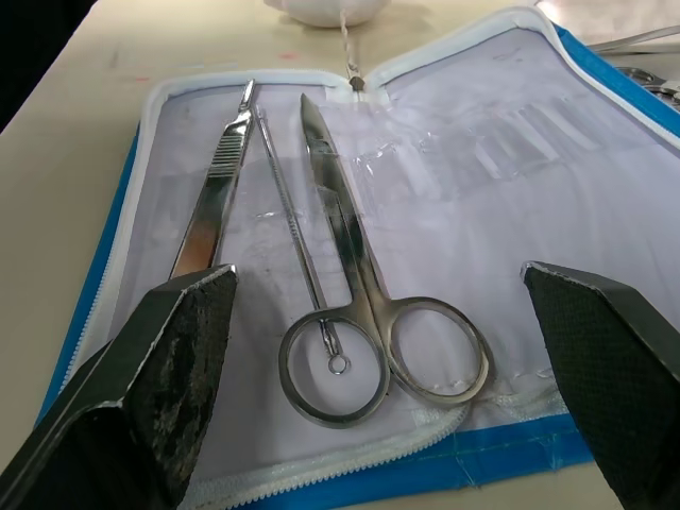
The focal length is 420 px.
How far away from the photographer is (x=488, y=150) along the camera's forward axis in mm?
134

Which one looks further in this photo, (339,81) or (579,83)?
(339,81)

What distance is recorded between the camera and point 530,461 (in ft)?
0.265

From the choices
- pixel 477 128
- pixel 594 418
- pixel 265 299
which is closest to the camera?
pixel 594 418

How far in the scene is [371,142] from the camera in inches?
5.78

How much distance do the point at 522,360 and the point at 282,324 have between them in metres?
0.055

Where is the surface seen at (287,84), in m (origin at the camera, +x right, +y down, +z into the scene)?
(-0.023, -0.072, 0.179)

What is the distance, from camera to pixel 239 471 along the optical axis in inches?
3.10

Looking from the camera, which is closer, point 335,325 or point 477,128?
point 335,325

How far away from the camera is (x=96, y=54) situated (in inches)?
9.39

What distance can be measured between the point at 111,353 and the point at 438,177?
3.97 inches

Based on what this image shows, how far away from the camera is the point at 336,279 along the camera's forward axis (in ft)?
0.354

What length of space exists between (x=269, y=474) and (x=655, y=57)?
0.781ft

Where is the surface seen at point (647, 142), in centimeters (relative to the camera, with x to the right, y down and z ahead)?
(9.1, -3.3, 12.4)

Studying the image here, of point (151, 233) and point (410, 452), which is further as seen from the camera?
point (151, 233)

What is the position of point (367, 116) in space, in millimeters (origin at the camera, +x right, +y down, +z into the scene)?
(10, -52, 160)

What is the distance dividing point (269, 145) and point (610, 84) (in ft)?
0.403

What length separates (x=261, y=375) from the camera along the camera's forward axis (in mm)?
93

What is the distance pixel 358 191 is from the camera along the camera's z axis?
0.129 m

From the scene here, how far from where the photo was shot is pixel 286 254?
4.51 inches

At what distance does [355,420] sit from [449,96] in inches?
4.92

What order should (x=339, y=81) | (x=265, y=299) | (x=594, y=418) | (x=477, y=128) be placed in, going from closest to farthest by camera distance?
(x=594, y=418), (x=265, y=299), (x=477, y=128), (x=339, y=81)

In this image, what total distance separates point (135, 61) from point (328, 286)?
20.0 centimetres
